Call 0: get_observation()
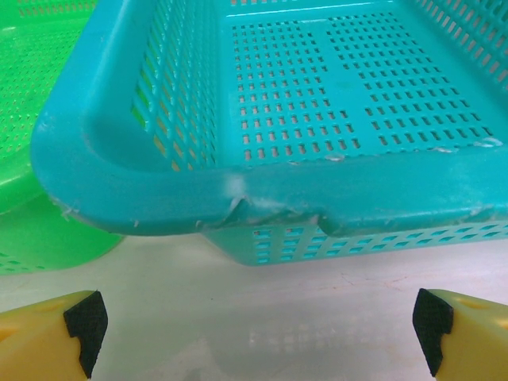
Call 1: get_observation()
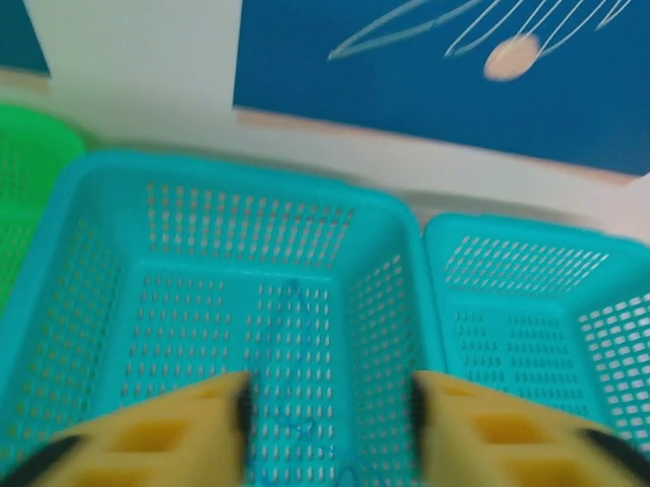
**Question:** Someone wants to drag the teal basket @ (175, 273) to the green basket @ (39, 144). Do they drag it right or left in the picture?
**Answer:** Left

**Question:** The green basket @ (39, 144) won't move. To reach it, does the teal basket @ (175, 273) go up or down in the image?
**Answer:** Up

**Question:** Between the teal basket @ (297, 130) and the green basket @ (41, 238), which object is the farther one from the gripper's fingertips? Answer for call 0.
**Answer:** The teal basket

